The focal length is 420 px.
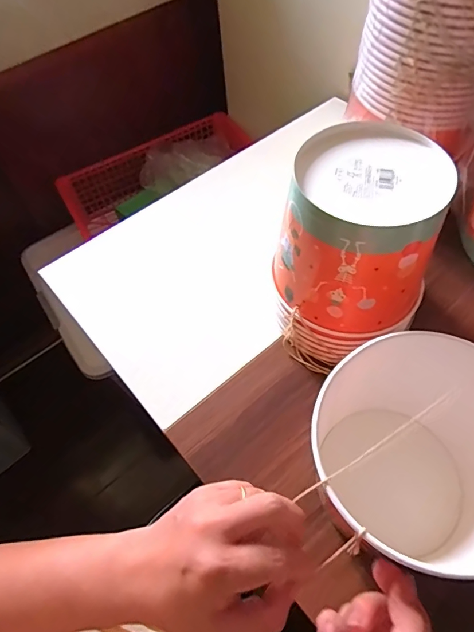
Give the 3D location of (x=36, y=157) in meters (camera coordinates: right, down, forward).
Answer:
(-0.465, -0.368, 0.985)

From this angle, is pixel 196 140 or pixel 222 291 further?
pixel 196 140

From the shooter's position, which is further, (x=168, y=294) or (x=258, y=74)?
(x=258, y=74)

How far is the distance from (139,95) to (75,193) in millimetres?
288

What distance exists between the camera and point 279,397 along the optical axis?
17.68 inches

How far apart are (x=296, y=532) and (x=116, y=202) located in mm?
1055

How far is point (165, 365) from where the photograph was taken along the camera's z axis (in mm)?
737

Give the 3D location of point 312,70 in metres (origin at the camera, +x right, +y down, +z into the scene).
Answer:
(0.203, -0.663, 1.140)

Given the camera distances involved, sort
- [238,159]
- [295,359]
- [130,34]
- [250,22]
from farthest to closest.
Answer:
[250,22] → [130,34] → [238,159] → [295,359]

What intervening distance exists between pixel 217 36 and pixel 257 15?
0.370 feet

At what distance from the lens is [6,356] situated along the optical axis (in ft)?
4.09

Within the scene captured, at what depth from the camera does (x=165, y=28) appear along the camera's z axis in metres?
0.98

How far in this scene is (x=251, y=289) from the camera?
0.76 metres

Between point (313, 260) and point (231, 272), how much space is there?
373 millimetres

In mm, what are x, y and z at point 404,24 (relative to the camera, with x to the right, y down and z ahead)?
(163, -284, 412)

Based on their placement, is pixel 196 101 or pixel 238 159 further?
pixel 196 101

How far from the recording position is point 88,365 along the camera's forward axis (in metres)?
0.86

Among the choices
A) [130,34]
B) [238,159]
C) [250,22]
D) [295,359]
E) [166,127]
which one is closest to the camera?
[295,359]

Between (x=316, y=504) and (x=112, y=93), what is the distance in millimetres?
990

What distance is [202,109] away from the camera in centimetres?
117.8

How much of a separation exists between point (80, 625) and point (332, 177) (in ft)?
1.25

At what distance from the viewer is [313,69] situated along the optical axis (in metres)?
1.14

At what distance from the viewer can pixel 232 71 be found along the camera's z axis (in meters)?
1.09
